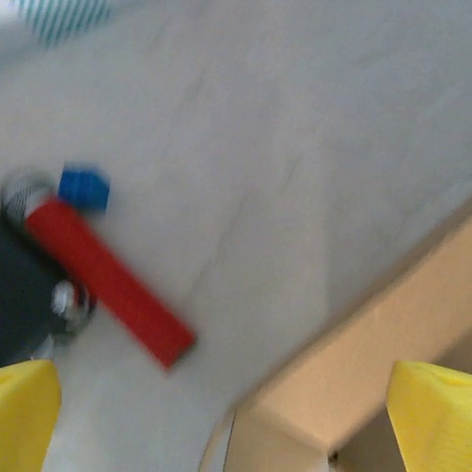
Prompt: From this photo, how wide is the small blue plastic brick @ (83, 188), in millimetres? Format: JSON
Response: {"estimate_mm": 46}

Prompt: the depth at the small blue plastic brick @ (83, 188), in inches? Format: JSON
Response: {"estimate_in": 13.7}

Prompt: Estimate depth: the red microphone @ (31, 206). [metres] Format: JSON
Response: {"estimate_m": 0.341}

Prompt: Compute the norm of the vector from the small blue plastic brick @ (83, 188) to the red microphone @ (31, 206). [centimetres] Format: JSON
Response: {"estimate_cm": 4.8}

